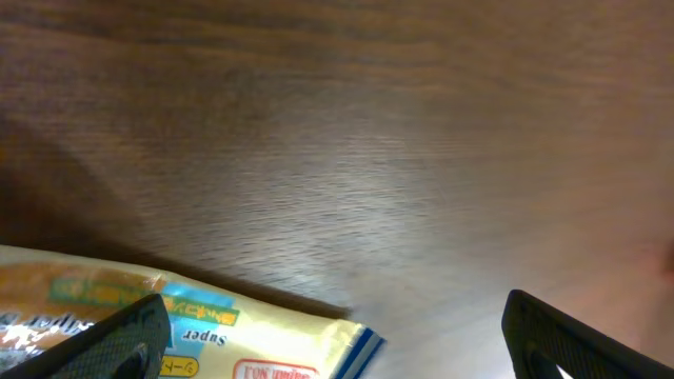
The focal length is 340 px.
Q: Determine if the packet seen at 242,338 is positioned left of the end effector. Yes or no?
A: yes
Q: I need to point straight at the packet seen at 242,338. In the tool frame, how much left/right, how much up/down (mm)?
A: left by 32 and down by 26
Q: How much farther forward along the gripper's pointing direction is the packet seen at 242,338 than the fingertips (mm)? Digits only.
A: 13
